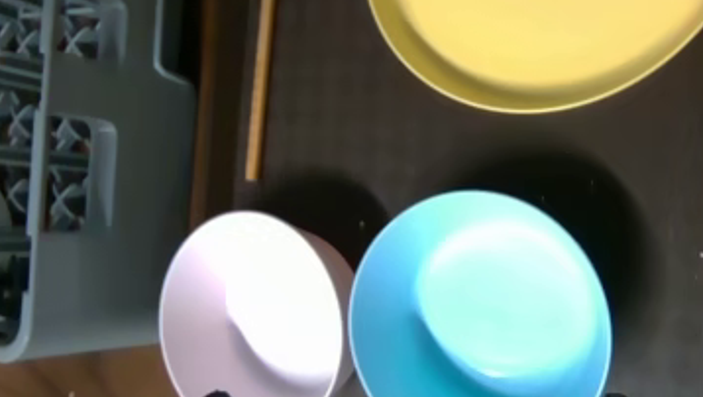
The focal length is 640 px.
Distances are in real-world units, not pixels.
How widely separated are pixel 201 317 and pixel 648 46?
0.277 meters

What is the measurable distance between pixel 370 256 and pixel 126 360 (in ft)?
0.769

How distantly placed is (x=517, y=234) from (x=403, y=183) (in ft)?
0.235

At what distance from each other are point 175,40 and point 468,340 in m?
0.259

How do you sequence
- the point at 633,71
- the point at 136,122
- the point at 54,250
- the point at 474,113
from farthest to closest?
1. the point at 136,122
2. the point at 54,250
3. the point at 474,113
4. the point at 633,71

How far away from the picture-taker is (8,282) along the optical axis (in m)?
0.486

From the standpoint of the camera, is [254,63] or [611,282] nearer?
[611,282]

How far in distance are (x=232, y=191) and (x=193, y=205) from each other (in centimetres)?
3.3

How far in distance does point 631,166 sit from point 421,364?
14.0 centimetres

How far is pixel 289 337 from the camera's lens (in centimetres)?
37.0

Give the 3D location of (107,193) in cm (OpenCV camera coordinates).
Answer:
(-13.8, -0.3, 37.6)

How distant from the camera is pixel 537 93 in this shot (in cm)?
30.2

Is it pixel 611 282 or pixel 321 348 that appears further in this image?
pixel 321 348

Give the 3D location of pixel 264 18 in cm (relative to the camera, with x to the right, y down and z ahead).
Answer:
(-5.1, -10.7, 39.0)

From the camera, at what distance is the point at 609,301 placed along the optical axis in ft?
0.934

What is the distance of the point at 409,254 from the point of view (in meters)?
0.311

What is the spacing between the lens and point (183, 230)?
422mm

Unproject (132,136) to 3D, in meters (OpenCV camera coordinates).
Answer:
(-0.127, -0.036, 0.386)

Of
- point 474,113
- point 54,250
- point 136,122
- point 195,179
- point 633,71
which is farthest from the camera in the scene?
point 195,179

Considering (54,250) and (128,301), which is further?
(128,301)

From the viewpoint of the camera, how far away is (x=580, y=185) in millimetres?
294

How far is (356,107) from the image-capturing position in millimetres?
359

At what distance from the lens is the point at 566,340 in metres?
0.289
